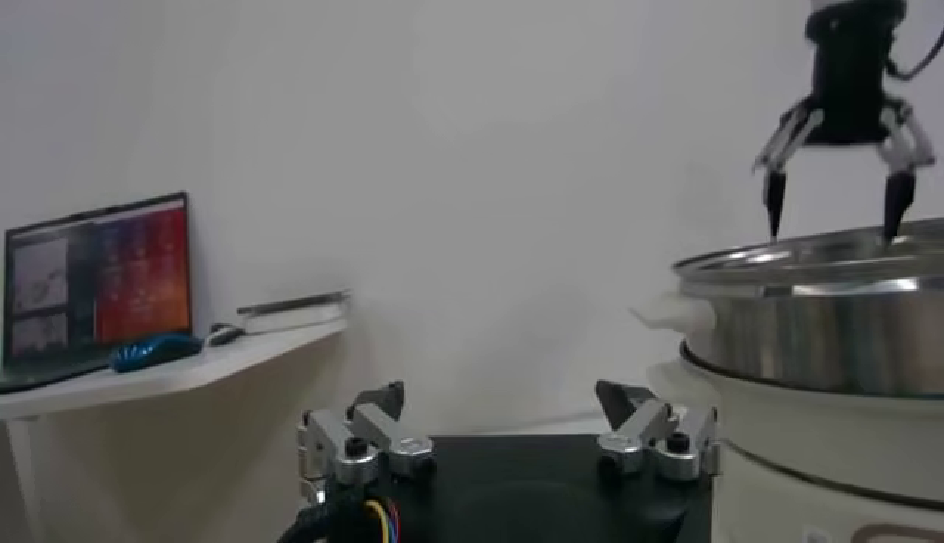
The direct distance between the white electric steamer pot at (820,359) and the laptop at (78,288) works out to 100 centimeters.
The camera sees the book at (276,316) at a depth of 67 centimeters.
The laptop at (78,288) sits 80 centimeters from the camera.
